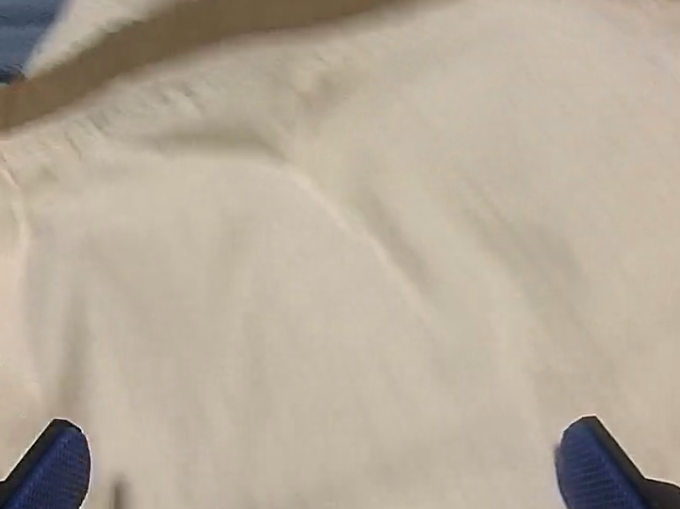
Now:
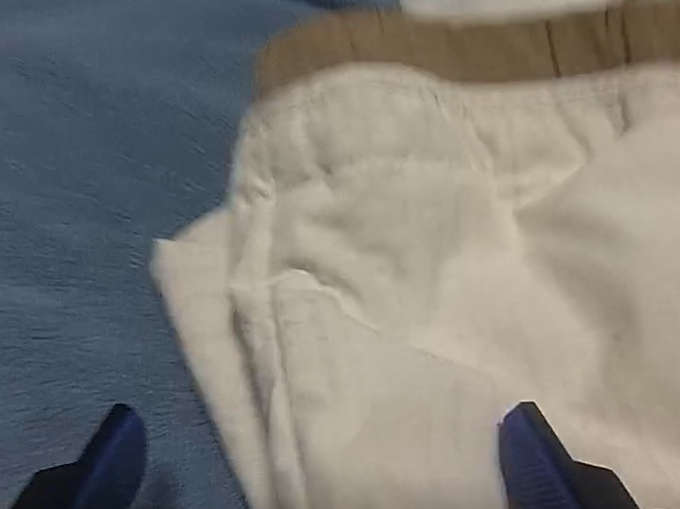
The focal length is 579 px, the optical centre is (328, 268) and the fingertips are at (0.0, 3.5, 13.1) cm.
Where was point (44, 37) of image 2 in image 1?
out of view
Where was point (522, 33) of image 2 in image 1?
[50, 77]
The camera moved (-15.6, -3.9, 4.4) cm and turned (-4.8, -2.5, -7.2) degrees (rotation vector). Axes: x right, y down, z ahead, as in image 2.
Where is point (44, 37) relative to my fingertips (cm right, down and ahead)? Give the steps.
In image 1: out of view, so can't triangulate
Depth ~ 21.6 cm
Right of the camera ~ -12.4 cm
Down from the camera ~ -10.1 cm
Offset = (right, down, depth) - fingertips = (-12.4, -10.1, 21.6) - (0.0, 3.5, 13.1) = (-12.4, -13.6, 8.5) cm
Between the fingers? no
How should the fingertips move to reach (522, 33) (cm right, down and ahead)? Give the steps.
In image 1: (50, 77)
Lens distortion: too large to triangulate
Depth ~ 16.5 cm
Right of the camera ~ 6.1 cm
Down from the camera ~ -7.4 cm
Offset = (right, down, depth) - fingertips = (6.1, -7.4, 16.5) - (0.0, 3.5, 13.1) = (6.1, -10.9, 3.4) cm
Between the fingers? no
